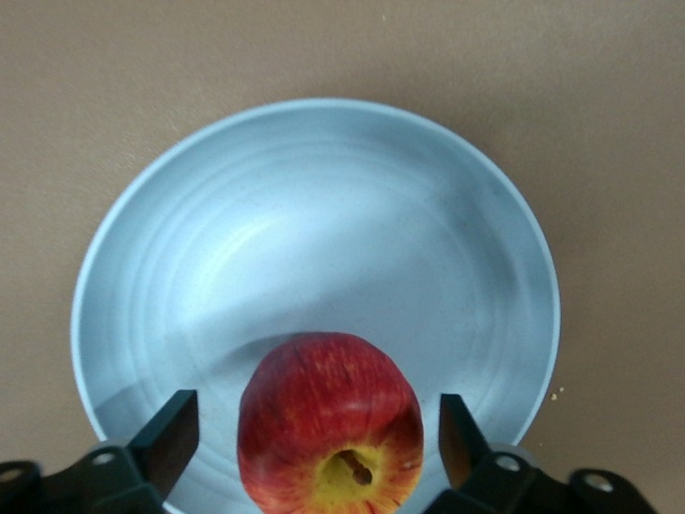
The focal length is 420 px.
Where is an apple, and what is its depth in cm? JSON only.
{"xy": [331, 423], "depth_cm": 13.3}
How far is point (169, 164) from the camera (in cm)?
15.0
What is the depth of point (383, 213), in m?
0.179
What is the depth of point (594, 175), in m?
0.193
